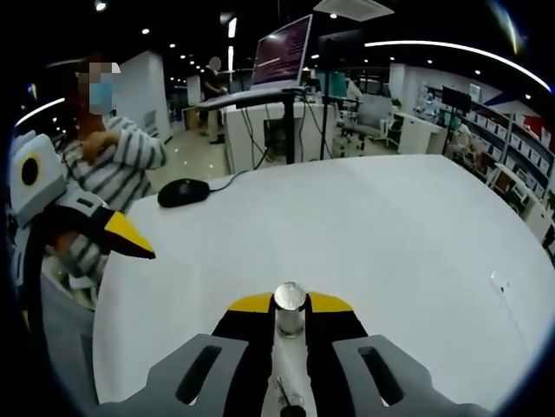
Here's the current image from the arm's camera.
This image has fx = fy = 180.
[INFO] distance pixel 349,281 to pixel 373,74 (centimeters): 640
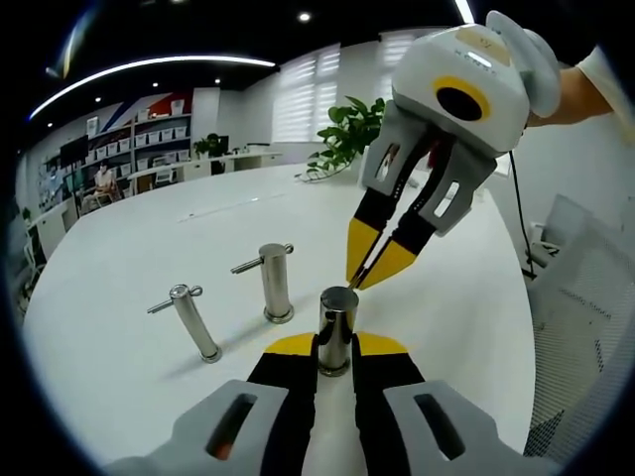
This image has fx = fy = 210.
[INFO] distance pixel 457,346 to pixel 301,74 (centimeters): 441
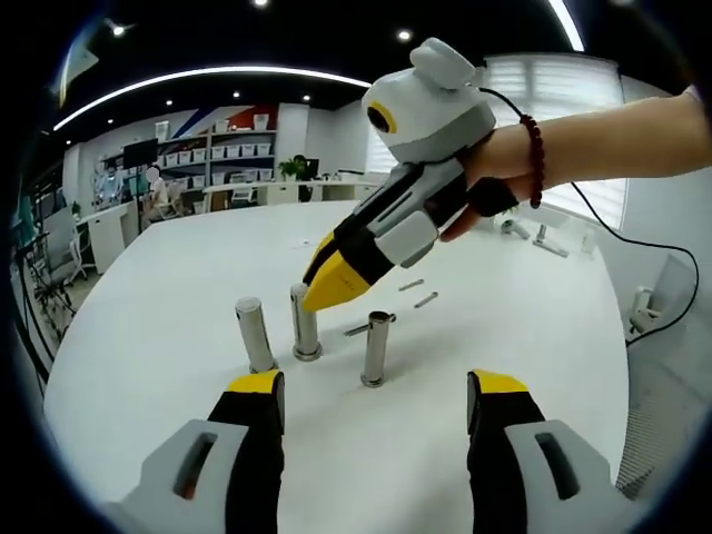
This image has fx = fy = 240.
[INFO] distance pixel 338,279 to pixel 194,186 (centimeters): 540
